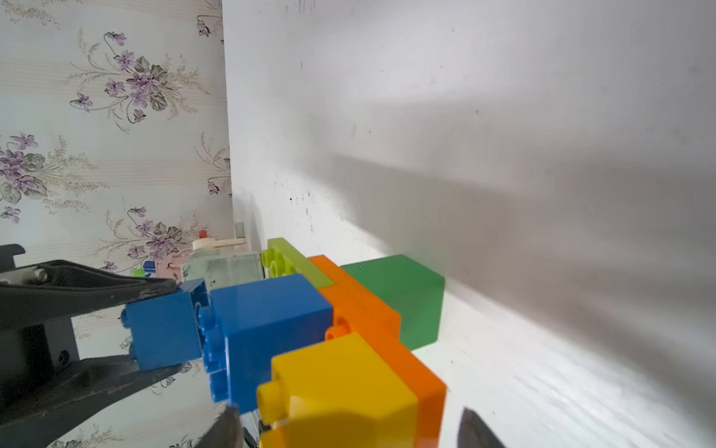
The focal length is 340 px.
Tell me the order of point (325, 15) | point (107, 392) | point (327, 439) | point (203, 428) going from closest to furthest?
point (327, 439) → point (107, 392) → point (325, 15) → point (203, 428)

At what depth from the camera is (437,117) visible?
5.73 inches

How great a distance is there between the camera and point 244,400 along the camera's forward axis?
11.1 centimetres

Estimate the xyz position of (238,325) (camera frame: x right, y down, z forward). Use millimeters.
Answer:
(-40, 32, 109)

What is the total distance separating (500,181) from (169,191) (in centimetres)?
56.2

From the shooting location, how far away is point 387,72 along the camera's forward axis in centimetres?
17.1

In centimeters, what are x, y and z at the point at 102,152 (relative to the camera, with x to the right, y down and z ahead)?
(-38.5, -10.0, 49.1)

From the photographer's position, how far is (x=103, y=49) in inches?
18.56

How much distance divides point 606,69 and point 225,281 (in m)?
0.379

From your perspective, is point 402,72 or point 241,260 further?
point 241,260

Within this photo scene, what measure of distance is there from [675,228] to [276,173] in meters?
0.295

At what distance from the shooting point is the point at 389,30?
16.7cm

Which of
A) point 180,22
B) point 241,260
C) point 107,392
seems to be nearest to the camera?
point 107,392

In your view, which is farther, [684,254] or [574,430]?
[574,430]

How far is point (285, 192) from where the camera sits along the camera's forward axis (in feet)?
1.020

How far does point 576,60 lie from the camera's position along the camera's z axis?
3.98 inches

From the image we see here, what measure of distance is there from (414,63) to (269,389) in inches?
5.33

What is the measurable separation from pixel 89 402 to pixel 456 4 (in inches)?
8.62

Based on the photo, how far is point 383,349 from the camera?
102mm

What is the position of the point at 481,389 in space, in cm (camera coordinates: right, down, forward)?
(5.1, 6.4, 14.0)

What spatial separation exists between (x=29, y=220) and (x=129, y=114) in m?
0.200

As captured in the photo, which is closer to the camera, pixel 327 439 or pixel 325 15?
pixel 327 439

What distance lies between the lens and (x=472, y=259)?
0.138 meters
